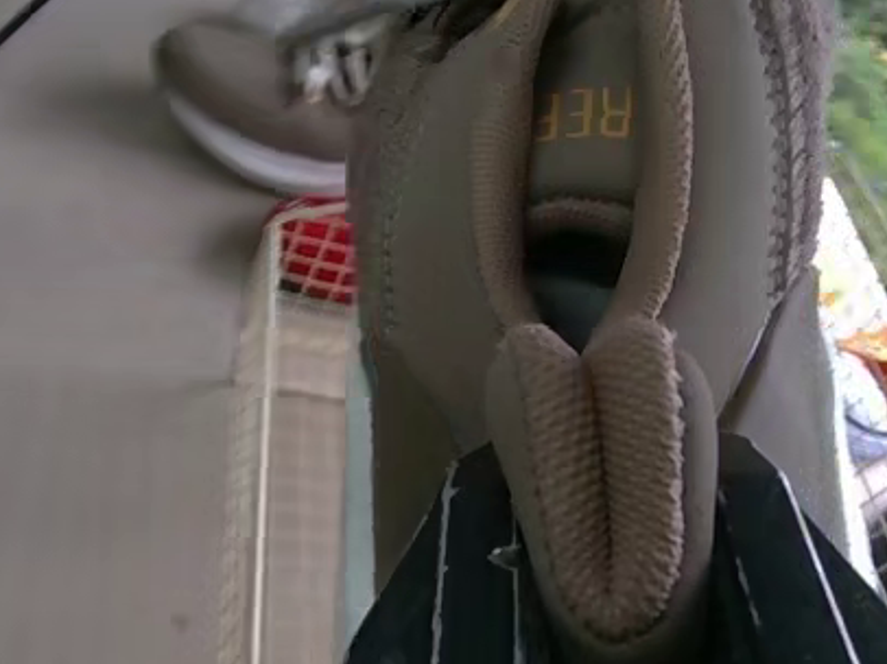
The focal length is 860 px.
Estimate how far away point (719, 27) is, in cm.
10.6
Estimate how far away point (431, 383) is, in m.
0.105
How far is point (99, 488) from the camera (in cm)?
36.1
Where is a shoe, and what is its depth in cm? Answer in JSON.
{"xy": [590, 145], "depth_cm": 10.7}
